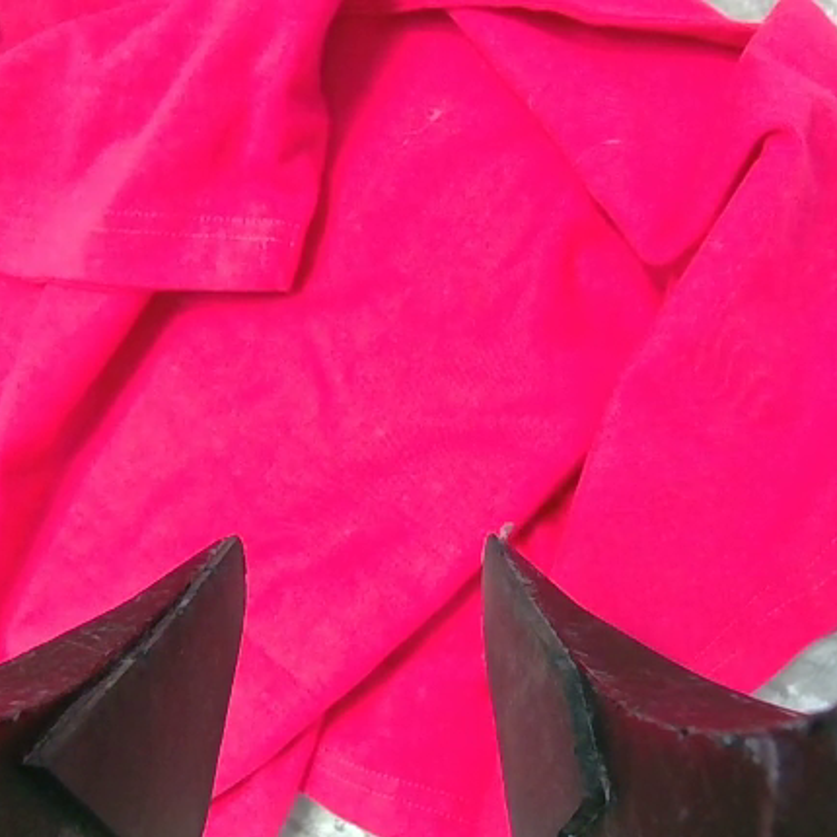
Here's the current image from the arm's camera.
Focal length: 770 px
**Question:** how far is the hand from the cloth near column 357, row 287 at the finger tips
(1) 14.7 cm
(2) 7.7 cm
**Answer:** 1

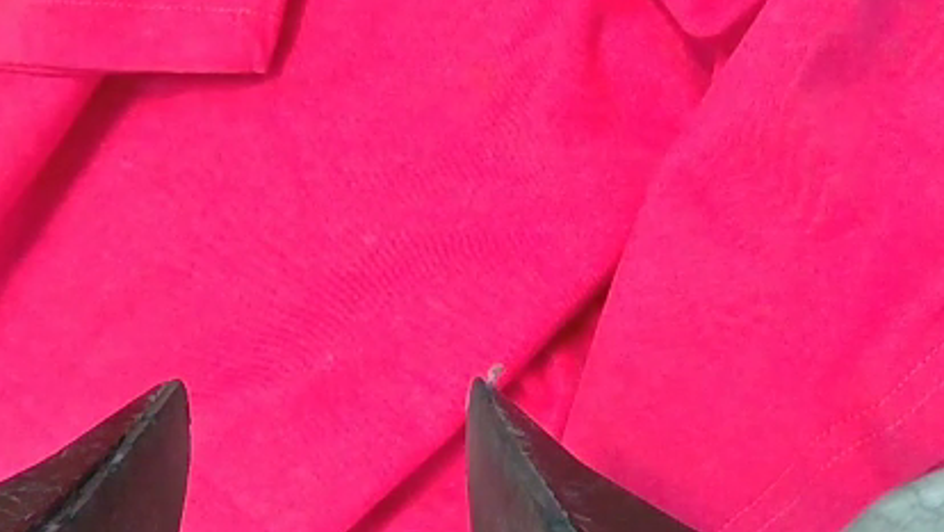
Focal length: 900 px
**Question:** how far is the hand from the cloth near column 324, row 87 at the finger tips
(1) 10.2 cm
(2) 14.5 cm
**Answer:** 2

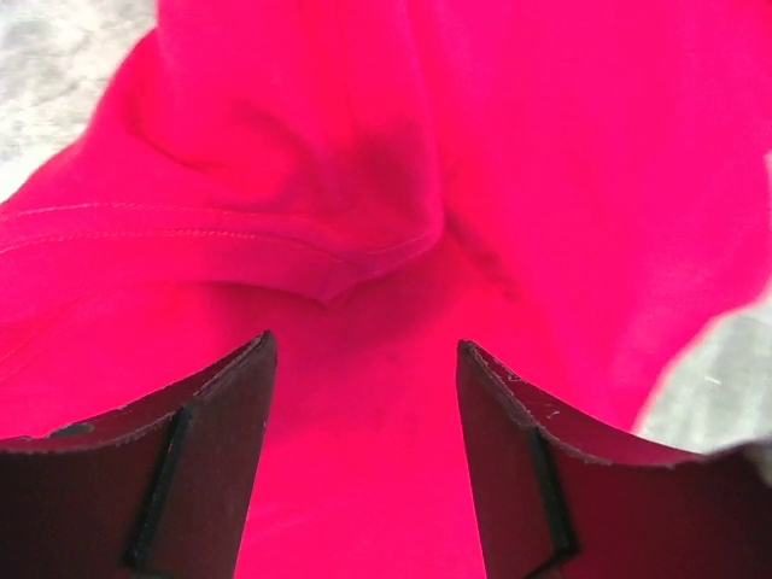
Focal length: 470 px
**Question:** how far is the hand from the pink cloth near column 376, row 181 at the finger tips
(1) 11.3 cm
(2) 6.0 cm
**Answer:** 2

